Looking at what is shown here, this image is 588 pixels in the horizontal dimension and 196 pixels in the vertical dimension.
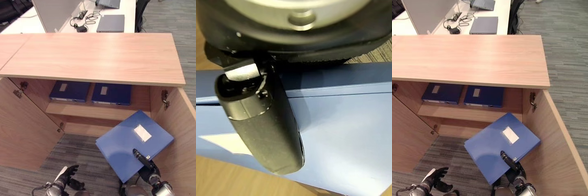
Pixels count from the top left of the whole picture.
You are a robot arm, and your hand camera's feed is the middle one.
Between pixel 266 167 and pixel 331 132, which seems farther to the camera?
pixel 331 132

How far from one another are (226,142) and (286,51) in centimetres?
13.2

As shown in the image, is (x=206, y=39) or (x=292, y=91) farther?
(x=292, y=91)

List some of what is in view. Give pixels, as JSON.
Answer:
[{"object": "blue cover", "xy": [353, 123]}]

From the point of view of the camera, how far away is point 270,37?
0.05 meters

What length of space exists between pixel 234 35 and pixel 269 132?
0.150ft

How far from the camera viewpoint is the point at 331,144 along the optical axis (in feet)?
0.38

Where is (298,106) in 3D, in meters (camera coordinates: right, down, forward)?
(0.003, 0.006, 0.087)

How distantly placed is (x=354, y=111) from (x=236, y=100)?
0.251 ft

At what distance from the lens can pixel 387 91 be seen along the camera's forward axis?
76 mm

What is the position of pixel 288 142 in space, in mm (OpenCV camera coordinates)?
(-3, 26, 72)

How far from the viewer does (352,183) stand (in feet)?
0.54

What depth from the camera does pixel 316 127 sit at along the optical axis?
0.10m

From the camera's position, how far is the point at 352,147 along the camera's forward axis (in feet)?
0.38

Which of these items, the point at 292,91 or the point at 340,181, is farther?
the point at 340,181

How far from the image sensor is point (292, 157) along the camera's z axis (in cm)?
7.7

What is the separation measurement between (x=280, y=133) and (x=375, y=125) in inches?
2.99

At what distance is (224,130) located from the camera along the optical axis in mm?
122
